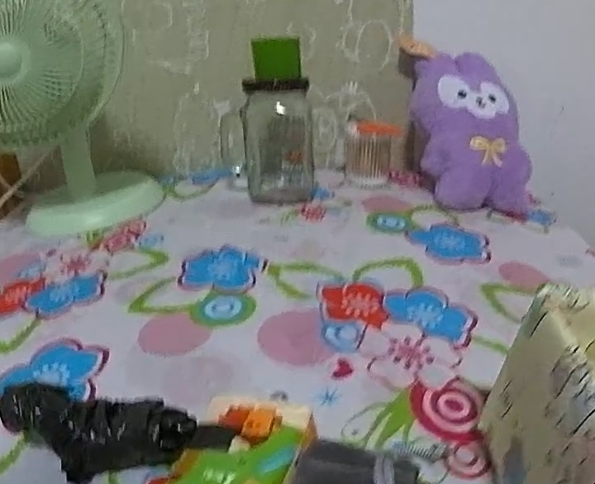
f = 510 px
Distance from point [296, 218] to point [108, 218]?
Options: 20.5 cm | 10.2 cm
20.5 cm
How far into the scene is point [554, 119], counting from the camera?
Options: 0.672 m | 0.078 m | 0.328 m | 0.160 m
0.672 m
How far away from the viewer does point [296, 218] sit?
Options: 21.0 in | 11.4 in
21.0 in
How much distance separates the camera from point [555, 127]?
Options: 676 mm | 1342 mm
676 mm
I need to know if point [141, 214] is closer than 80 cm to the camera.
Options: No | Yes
Yes
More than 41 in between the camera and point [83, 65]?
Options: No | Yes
No
